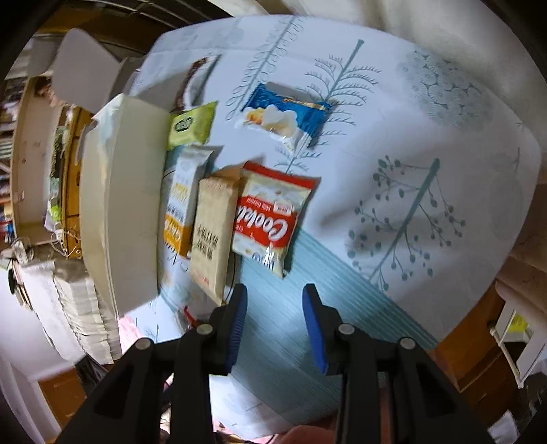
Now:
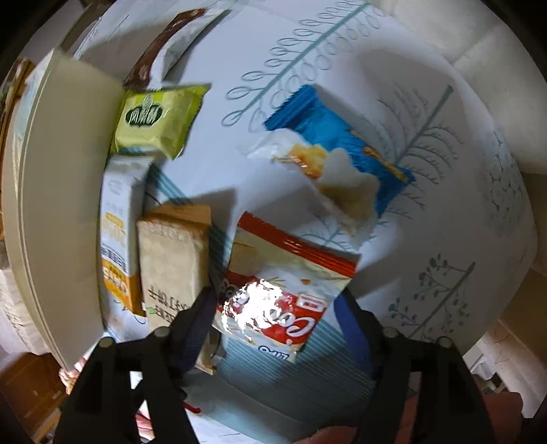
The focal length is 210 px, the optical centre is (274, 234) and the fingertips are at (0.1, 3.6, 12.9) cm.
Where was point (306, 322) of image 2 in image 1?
[280, 225]
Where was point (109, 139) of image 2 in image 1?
[166, 142]
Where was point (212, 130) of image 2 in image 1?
[221, 124]
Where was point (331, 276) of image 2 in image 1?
[297, 189]
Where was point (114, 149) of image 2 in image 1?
[169, 148]
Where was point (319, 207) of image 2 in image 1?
[280, 146]
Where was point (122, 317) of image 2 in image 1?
[171, 273]
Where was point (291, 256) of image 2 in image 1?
[271, 179]
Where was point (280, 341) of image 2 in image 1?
[265, 244]
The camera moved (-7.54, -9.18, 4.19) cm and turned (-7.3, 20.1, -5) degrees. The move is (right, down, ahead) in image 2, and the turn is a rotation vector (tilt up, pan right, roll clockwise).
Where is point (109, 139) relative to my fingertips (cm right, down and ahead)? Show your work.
Same point in image 1: (166, 142)
Lens distortion: too large to triangulate
Depth ≈ 11.7 cm
Right of the camera ≈ -13.4 cm
Down from the camera ≈ -7.8 cm
Offset = (right, down, depth) − fingertips = (-13.4, -7.8, 11.7) − (0.1, 3.6, 12.9) = (-13.5, -11.4, -1.2) cm
Between the fingers? no
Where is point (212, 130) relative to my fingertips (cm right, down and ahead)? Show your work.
Same point in image 1: (221, 124)
Lens distortion: large, but it has little effect on this depth
Without the rotation = (221, 124) rotated by (7.3, -20.1, 5) degrees = (136, 54)
Disparity in x = 136 − 212 = -76 px
Pixels from centre = 136 − 274 = -138 px
Depth = (focal length × move right − pixels from centre × move ahead) ÷ disparity = (210 × (-7.54) − (-138) × 4.19) ÷ (-76) = (-1583.4 − (-578.22)) ÷ (-76) = -1005.18 ÷ (-76) = 13.2 cm
Right of the camera ≈ -4.4 cm
Down from the camera ≈ -7.4 cm
Offset = (right, down, depth) − fingertips = (-4.4, -7.4, 13.2) − (0.1, 3.6, 12.9) = (-4.5, -11.0, 0.3) cm
Between the fingers? no
